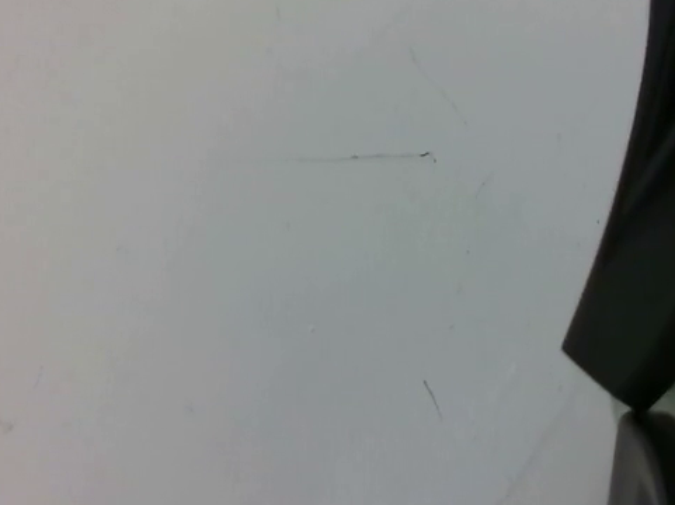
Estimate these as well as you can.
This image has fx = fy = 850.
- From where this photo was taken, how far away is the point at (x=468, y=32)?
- roughly 56.7 centimeters
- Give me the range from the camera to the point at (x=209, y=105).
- roughly 49.2 centimeters
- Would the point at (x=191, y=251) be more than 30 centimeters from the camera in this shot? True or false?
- true
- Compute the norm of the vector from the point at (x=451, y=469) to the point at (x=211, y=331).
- roughly 18.5 centimeters
